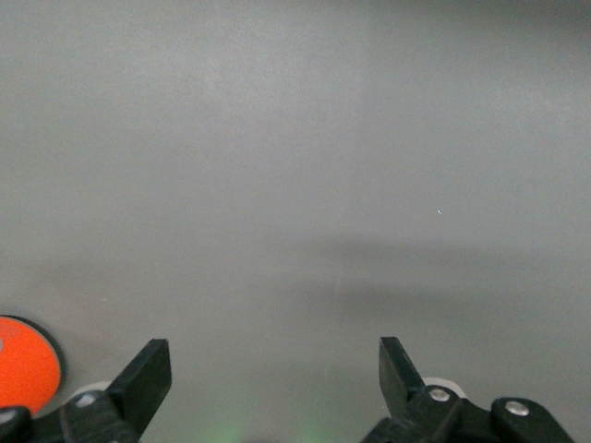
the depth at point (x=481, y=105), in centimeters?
50.1 centimeters
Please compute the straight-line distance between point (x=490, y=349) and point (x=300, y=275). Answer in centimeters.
33.7 centimeters
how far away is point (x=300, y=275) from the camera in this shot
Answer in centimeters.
56.2 centimeters
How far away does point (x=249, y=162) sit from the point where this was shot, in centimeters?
52.6 centimeters
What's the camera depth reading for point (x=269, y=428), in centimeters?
62.7 centimeters
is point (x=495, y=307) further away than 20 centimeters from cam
yes
